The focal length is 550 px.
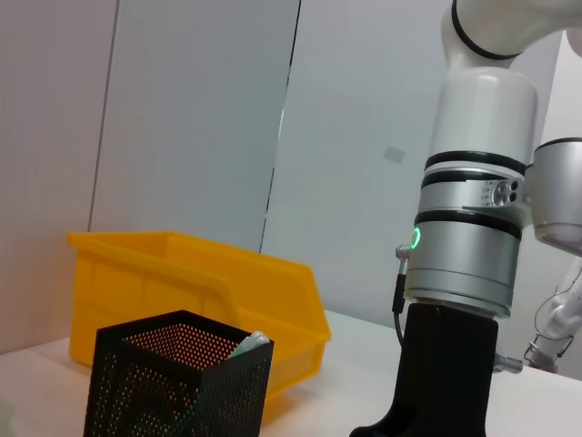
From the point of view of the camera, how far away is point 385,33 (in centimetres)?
87.7

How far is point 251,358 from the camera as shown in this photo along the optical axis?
30.8cm

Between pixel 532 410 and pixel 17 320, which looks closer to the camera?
pixel 17 320

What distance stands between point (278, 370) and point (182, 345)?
12.4 centimetres

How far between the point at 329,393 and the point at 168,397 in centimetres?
30.6

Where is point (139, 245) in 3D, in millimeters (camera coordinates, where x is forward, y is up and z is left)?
(581, -26, 152)

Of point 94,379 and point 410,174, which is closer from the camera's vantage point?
point 94,379

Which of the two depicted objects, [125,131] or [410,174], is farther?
[410,174]

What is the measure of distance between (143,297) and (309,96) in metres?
0.55

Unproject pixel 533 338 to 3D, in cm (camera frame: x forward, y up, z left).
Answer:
(224.9, -47.2, -99.8)

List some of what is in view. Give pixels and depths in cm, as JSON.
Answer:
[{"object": "pen holder", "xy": [177, 382], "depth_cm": 27.5}]

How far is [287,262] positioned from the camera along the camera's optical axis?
21.75 inches

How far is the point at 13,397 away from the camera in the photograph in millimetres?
444

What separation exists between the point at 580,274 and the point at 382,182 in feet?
4.13

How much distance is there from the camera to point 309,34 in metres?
0.92

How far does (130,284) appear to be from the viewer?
47.9 cm

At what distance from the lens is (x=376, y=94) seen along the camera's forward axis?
0.88 metres

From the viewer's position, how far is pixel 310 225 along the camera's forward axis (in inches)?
36.55
